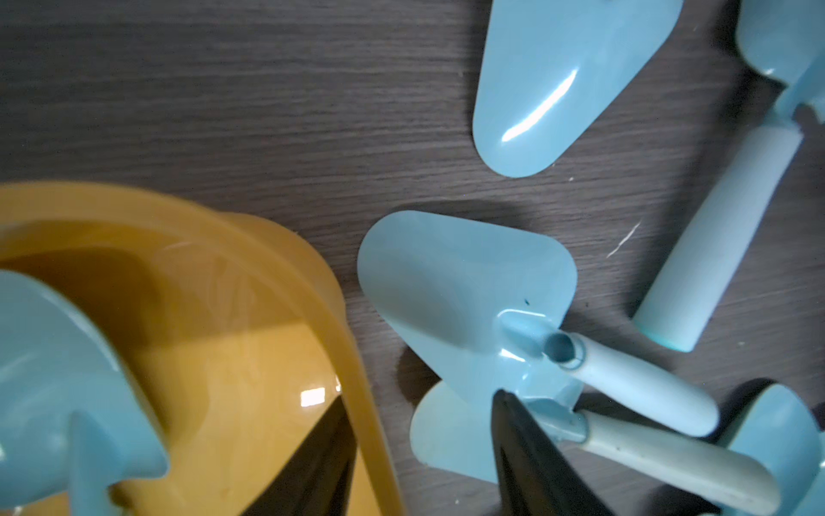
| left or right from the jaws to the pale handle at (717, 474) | Right. |
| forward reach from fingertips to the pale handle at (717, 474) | 1.9 cm. |
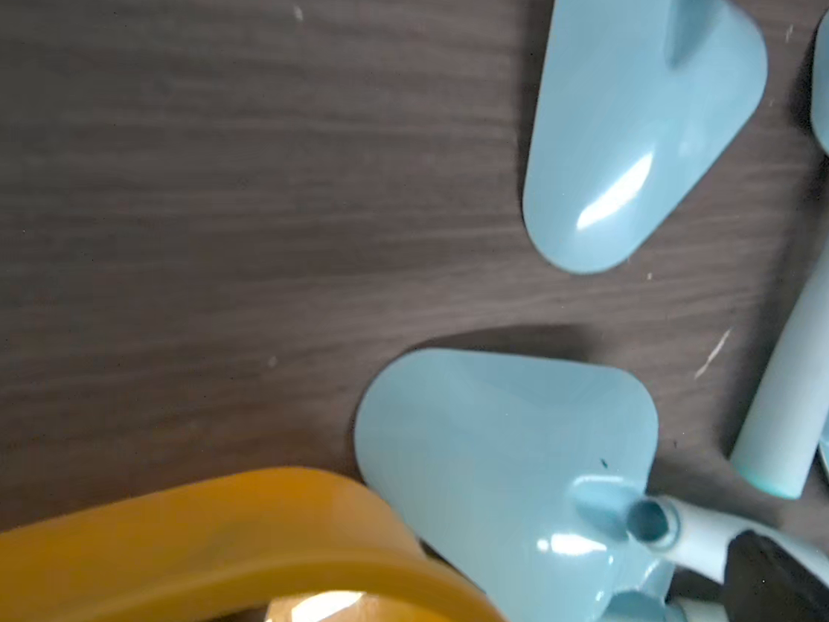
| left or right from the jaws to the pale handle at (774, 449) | Right. |
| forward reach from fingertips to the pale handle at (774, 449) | 7.4 cm. |
